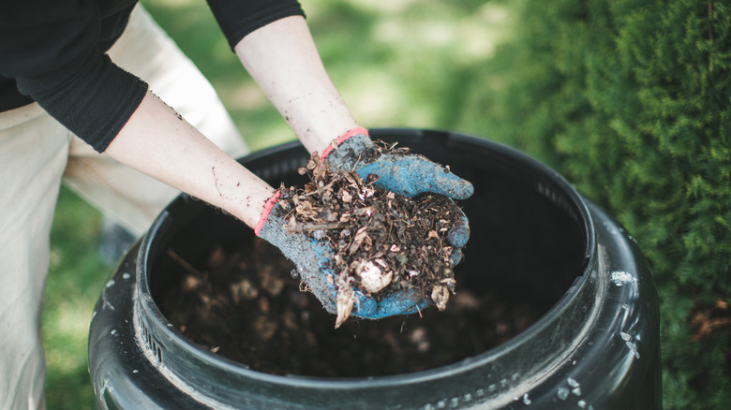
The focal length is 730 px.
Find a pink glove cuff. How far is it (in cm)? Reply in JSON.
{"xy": [341, 140], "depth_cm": 106.0}
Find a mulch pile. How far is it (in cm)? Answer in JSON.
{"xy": [375, 234], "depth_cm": 94.0}
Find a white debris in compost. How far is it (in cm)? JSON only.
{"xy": [344, 301], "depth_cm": 90.2}
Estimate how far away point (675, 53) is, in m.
1.190
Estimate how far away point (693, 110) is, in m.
1.170
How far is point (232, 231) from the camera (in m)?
1.233
